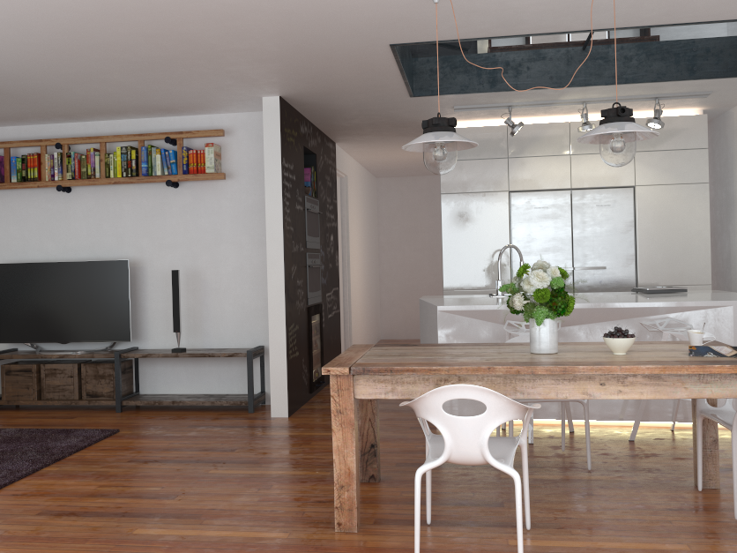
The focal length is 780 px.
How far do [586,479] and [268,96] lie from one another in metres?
3.66

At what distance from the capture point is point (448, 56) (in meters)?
6.17

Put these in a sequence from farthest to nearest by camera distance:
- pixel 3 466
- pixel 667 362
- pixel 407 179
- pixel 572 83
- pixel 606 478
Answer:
pixel 407 179
pixel 572 83
pixel 3 466
pixel 606 478
pixel 667 362

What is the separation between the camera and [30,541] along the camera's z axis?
341 cm

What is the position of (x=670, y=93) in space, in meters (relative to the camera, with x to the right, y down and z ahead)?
(2.46, -1.50, 6.42)

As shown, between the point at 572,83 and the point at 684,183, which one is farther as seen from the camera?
the point at 684,183

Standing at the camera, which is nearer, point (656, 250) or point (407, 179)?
point (656, 250)

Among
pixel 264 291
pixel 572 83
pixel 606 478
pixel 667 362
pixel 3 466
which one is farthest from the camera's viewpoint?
pixel 264 291

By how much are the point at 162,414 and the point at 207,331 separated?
31.8 inches

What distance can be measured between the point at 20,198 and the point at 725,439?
5982mm

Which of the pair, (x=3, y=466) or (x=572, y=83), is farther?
(x=572, y=83)

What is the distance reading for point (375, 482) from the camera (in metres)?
4.23

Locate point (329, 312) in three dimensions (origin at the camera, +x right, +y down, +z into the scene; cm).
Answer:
(-40, 36, 788)

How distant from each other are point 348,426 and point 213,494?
1071mm

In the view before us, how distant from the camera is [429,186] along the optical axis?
39.4ft

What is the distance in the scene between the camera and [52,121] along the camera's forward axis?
6.77m

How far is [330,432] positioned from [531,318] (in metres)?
2.26

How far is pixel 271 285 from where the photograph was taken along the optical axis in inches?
240

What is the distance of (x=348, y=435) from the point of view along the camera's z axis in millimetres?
3449

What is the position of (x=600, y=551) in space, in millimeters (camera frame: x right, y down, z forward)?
(933, 1106, 3183)

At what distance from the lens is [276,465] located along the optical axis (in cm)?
465

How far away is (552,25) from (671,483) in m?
2.58

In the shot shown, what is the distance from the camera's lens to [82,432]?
5590 mm
